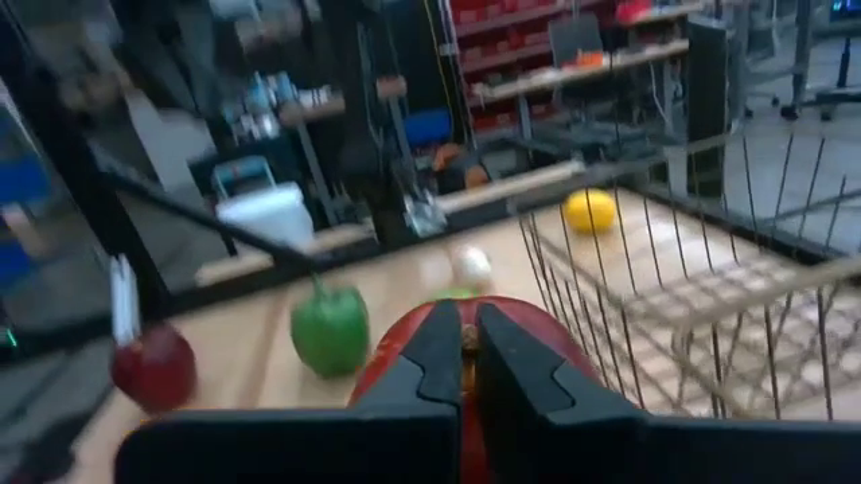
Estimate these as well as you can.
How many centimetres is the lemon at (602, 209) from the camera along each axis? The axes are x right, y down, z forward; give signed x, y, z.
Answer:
(21.6, -4.5, 55.8)
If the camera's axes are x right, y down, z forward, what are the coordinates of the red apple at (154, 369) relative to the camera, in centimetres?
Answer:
(-26.5, 11.9, 41.0)
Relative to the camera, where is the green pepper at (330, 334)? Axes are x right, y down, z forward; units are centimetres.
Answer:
(-9.3, 8.1, 39.3)
